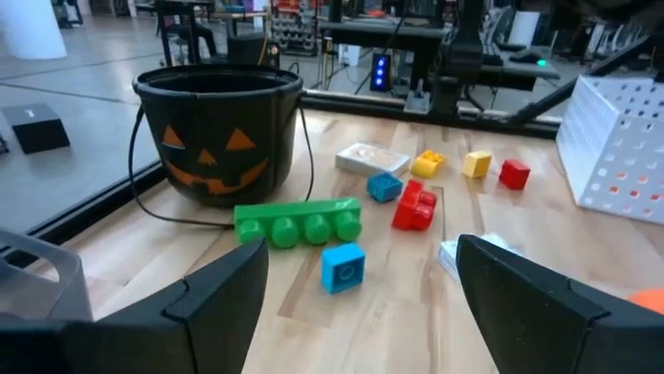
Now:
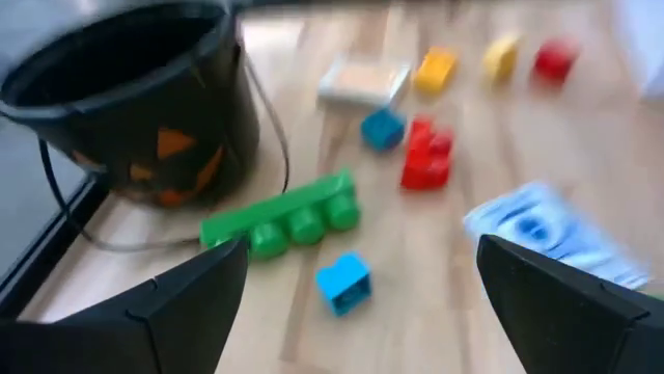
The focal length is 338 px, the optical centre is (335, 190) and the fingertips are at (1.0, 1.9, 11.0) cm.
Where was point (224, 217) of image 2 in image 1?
[254, 207]
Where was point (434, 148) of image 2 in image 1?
[422, 199]
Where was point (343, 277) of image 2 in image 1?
[345, 254]
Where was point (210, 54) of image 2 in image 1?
[286, 90]
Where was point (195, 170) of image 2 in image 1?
[244, 170]
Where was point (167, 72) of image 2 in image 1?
[257, 91]
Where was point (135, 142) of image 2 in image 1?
[216, 132]
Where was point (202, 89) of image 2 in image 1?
[272, 113]
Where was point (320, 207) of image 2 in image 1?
[329, 218]
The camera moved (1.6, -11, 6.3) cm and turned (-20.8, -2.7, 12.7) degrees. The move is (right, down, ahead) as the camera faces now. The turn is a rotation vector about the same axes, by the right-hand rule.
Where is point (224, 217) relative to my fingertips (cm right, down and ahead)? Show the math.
In image 1: (254, 207)
Lens distortion: small
Without the rotation = (254, 207) rotated by (20.8, 2.7, -12.7) degrees = (260, 99)
Parallax in y = 99 - 217 = -118 px
Pixels from centre = 99 - 190 = -91 px
Depth = (focal length · move down - pixels from centre · move ahead) / parallax = (338 · (-11) - (-91) · 6.3) / (-118) = (-3718 - (-573.3)) / (-118) = -3144.7 / (-118) = 26.6 cm
Right of the camera = (x - centre x) · depth / focal length = (224 - 335) · 26.6 / 338 = -8.7 cm
Down from the camera = (y - centre y) · depth / focal length = (217 - 190) · 26.6 / 338 = 2.1 cm
From the fingertips = (right, down, depth) - fingertips = (-8.7, 2.1, 26.6) - (1.0, 1.9, 11.0) = (-9.7, 0.2, 15.6) cm
Between the fingers? no
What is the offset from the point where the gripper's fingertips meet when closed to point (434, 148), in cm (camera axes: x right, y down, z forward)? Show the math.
In image 1: (422, 199)
Lens distortion: small
Without the rotation = (422, 199) rotated by (20.8, 2.7, -12.7) degrees = (431, 48)
Parallax in y = 48 - 148 = -100 px
Pixels from centre = 48 - 190 = -142 px
Depth = (focal length · move down - pixels from centre · move ahead) / parallax = (338 · (-11) - (-142) · 6.3) / (-100) = (-3718 - (-894.6)) / (-100) = -2823.4 / (-100) = 28.2 cm
Right of the camera = (x - centre x) · depth / focal length = (434 - 335) · 28.2 / 338 = 8.3 cm
Down from the camera = (y - centre y) · depth / focal length = (148 - 190) · 28.2 / 338 = -3.5 cm
From the fingertips = (right, down, depth) - fingertips = (8.3, -3.5, 28.2) - (1.0, 1.9, 11.0) = (7.3, -5.4, 17.2) cm
Between the fingers? no
